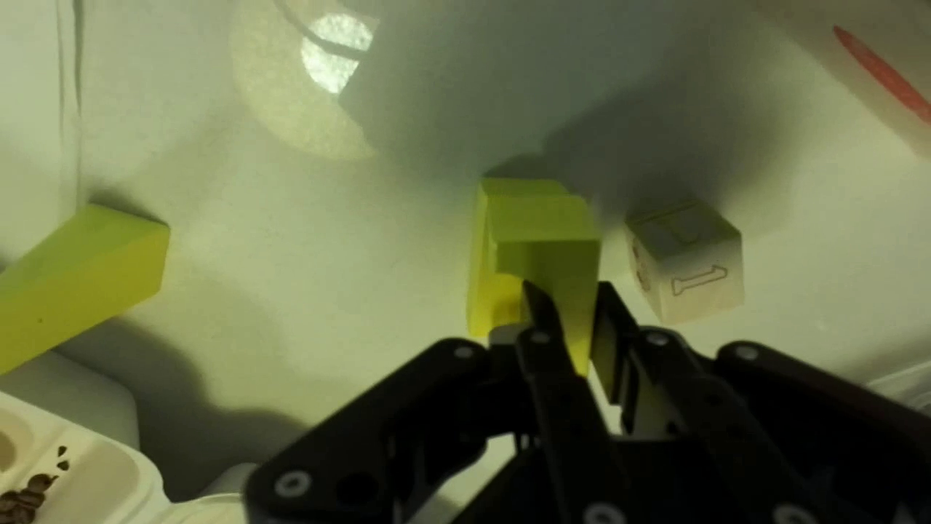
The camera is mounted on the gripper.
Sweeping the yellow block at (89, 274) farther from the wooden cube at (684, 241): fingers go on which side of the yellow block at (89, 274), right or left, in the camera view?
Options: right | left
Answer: right
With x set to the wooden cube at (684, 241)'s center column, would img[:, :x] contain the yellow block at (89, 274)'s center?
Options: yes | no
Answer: yes
